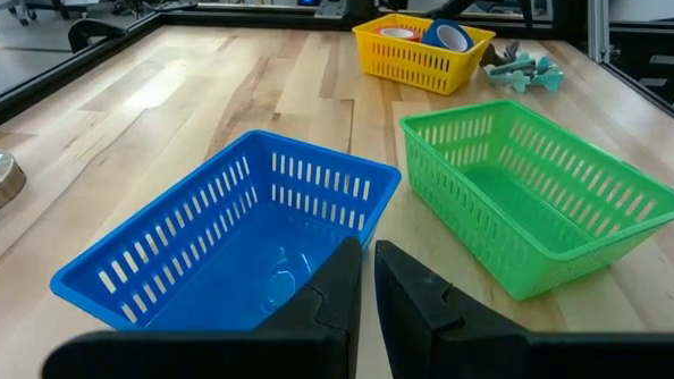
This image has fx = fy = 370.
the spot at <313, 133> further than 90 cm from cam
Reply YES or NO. NO
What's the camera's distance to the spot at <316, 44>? Looks like 63 cm.
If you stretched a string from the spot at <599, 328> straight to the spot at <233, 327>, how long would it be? About 21 cm.
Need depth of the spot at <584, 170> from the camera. 26 cm.
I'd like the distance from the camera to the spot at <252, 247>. It's roughly 26 cm from the lens.
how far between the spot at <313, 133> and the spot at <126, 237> I get 23 cm.
